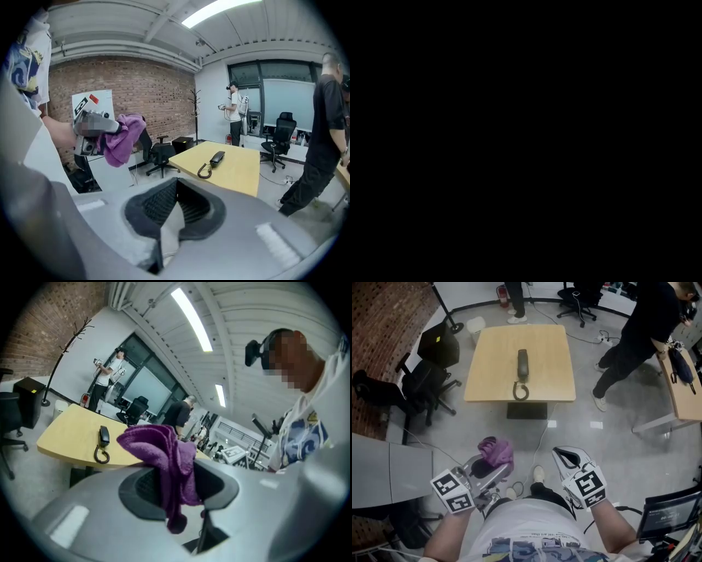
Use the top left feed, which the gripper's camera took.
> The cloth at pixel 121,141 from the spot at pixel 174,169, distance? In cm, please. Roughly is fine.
The distance is about 146 cm.
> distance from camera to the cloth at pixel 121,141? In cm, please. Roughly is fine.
Close to 14 cm.
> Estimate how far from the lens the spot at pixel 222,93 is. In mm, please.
Close to 1854 mm.
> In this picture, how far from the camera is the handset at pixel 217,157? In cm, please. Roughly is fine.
That's 44 cm.
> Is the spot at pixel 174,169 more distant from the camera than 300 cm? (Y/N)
N
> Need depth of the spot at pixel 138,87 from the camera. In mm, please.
Approximately 1361 mm.
